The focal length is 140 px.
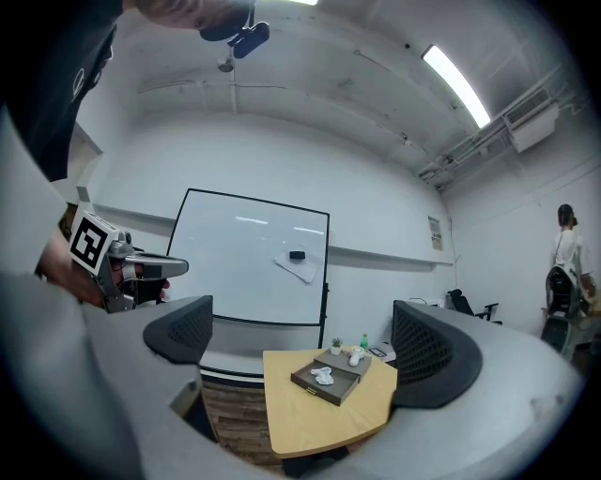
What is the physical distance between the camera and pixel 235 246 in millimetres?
957

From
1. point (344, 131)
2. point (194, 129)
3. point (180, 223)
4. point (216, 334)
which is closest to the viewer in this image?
point (180, 223)

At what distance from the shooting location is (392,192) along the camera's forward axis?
6.274 feet

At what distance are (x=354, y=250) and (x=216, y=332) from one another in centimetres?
155.7

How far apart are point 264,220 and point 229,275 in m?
0.47

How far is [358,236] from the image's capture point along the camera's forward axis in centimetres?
147.6

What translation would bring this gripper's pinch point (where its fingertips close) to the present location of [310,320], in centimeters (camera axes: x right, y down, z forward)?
(7.3, 56.3, 85.0)

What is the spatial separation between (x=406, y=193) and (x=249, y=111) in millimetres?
2809

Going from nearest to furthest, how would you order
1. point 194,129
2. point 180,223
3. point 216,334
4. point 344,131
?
point 180,223, point 216,334, point 194,129, point 344,131

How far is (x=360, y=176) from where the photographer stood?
179.1 cm

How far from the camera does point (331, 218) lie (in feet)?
4.74

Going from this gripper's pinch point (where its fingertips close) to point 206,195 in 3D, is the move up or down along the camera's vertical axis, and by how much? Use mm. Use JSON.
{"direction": "up", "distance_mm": 384}

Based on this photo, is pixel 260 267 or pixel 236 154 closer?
pixel 260 267

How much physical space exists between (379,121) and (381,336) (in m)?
2.86

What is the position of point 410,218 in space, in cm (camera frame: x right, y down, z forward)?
(168.9, -27.5, 186.9)

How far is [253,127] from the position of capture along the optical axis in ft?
5.13

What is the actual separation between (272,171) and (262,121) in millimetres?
987

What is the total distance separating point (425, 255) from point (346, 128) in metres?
2.31

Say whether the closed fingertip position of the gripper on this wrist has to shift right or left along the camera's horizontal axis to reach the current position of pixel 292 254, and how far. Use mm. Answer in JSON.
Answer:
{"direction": "left", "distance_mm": 57}

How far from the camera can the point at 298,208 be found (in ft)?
3.83

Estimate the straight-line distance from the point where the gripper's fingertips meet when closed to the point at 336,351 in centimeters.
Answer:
76.7

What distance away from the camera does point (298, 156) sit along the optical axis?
1.59 m

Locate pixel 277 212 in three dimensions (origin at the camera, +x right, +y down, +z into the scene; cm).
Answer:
(-18.9, -19.4, 110.8)

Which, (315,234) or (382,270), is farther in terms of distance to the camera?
(382,270)

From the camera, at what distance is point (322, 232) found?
1163 millimetres

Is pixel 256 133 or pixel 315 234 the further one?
pixel 256 133

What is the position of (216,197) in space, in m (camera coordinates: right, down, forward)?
(-0.674, -0.313, 1.010)
